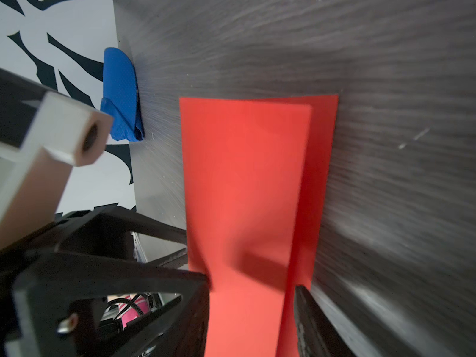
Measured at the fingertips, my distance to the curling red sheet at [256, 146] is 6.5 cm.
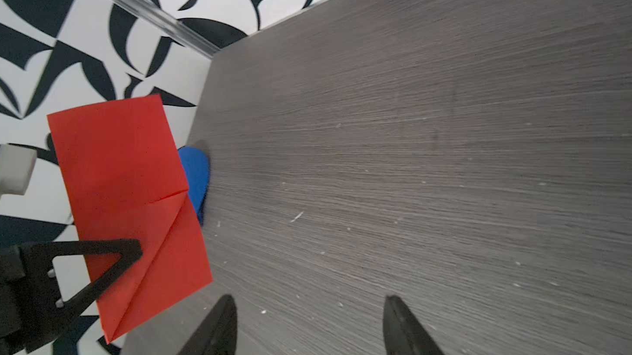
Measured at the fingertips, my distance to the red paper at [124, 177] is 25.1 cm.
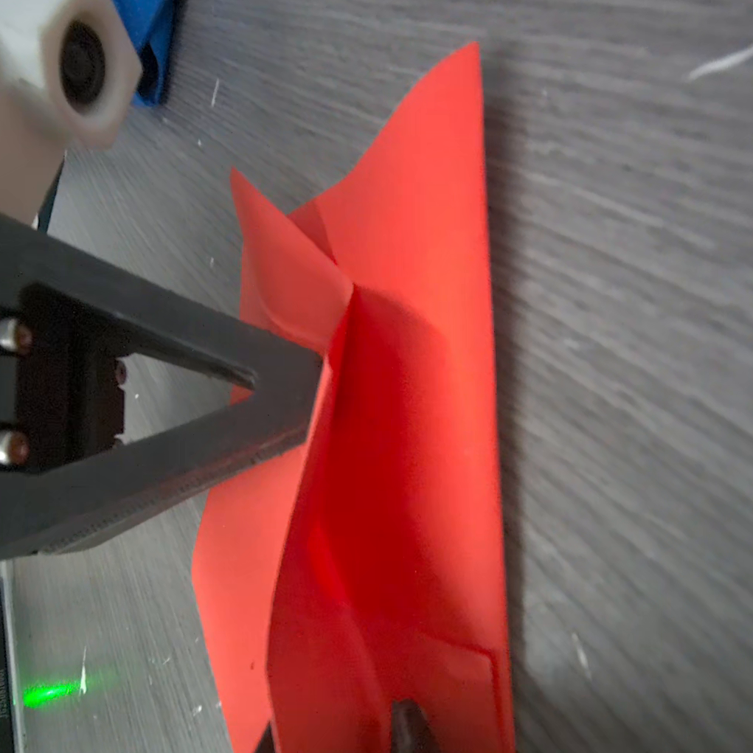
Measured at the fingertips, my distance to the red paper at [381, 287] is 8.3 cm.
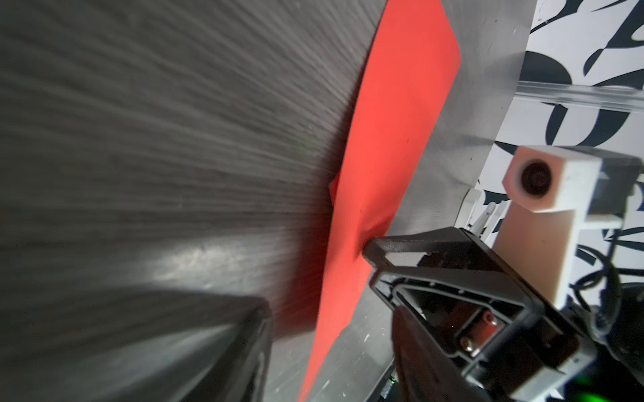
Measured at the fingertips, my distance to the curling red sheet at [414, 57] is 12.6 cm.
